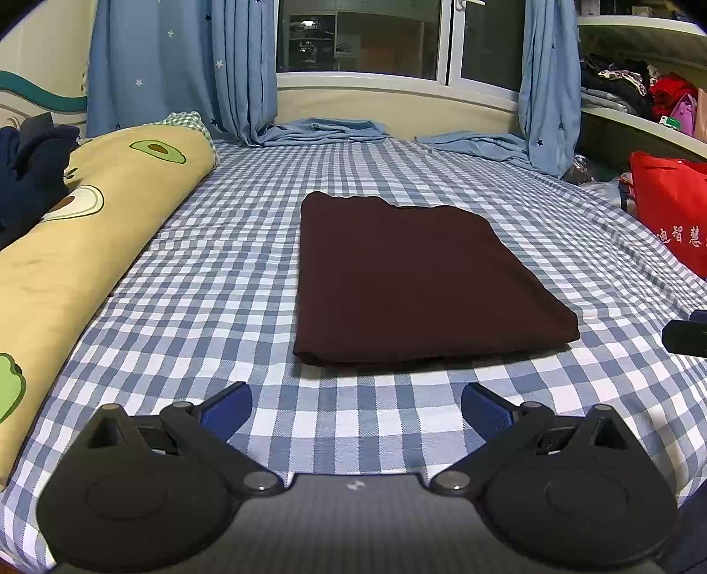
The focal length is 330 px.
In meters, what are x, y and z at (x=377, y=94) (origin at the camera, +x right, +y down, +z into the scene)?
(0.080, -0.913, 1.195)

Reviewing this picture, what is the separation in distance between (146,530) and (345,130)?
4.494 feet

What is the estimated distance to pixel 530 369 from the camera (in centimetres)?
27.7

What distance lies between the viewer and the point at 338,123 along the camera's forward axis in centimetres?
120.1

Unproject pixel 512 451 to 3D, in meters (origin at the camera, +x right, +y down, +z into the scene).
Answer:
(0.036, 0.034, 0.067)

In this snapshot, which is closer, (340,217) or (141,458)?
(141,458)

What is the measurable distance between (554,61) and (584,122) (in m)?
0.324

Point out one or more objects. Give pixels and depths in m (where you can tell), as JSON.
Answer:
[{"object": "blue-and-white checked bed sheet", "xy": [212, 282], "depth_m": 0.372}, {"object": "red bag", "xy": [671, 207]}, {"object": "dark maroon garment", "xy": [410, 277], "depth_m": 0.345}, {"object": "long yellow avocado-print pillow", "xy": [79, 247], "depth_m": 0.284}]

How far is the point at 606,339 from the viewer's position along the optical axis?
31.5cm

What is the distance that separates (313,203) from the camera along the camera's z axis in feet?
1.579

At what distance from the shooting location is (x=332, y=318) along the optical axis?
0.278m

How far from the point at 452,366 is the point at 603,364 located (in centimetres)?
18.3

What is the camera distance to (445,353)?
268mm

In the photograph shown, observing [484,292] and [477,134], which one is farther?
[477,134]

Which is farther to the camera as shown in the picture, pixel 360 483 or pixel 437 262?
pixel 437 262

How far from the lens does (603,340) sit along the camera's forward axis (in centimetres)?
31.3

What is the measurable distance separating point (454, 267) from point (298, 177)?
523mm

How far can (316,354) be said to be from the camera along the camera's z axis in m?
0.250
